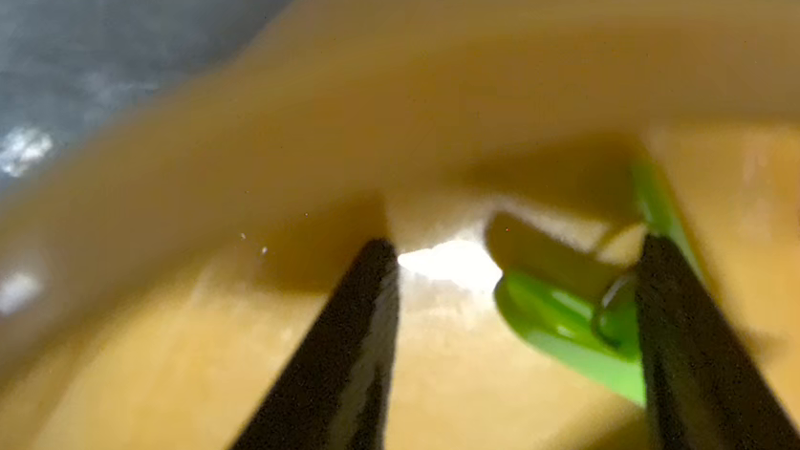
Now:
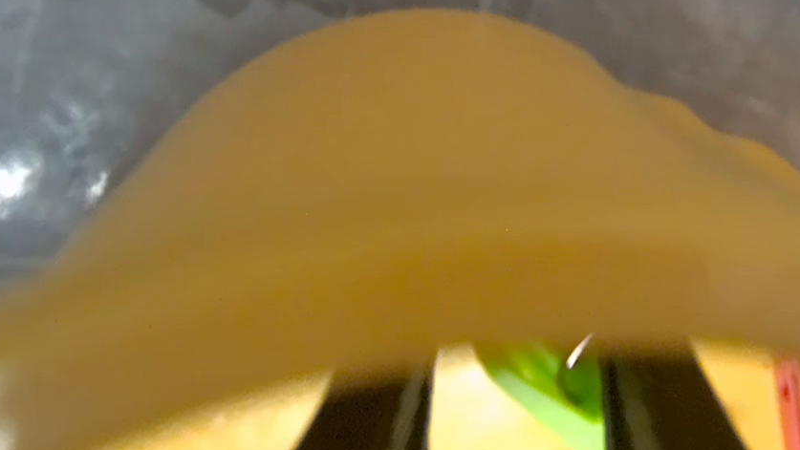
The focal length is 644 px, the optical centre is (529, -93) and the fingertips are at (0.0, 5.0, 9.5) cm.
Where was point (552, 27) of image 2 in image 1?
out of view
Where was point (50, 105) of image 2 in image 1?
[132, 22]
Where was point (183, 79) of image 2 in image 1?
[258, 0]
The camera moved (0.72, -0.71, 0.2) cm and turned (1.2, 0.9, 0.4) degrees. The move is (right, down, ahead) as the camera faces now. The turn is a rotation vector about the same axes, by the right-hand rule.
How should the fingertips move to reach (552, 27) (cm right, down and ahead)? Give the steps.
Same point in image 1: out of view, so can't triangulate
Estimated depth: about 9.2 cm
Right of the camera = (x - centre x) * depth / focal length = (552 - 529) * 9.2 / 644 = 0.3 cm
Down from the camera = (y - centre y) * depth / focal length = (27 - (-93)) * 9.2 / 644 = 1.7 cm
Offset = (right, down, depth) - fingertips = (0.3, 1.7, 9.2) - (0.0, 5.0, 9.5) = (0.3, -3.3, -0.3) cm
If I closed now, would that point be between the fingertips? no
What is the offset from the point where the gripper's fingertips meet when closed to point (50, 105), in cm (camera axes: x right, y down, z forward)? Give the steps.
Same point in image 1: (132, 22)
Lens distortion: small
With the camera's turn undone = (132, 22) rotated by (-1.2, -0.9, -0.4) degrees = (117, 40)
Parallax in x = 117 - 50 = 67 px
Pixels from centre = 117 - 529 = -412 px
Depth = (focal length * move right - pixels from centre * move ahead) / parallax = (644 * 0.72 - (-412) * 0.2) / 67 = (463.68 - (-82.4)) / 67 = 546.08 / 67 = 8.2 cm
Right of the camera: about -6.1 cm
Down from the camera: about 2.3 cm
Offset = (right, down, depth) - fingertips = (-6.1, 2.3, 8.2) - (0.0, 5.0, 9.5) = (-6.1, -2.7, -1.3) cm
If I closed now, would that point be between the fingertips? no
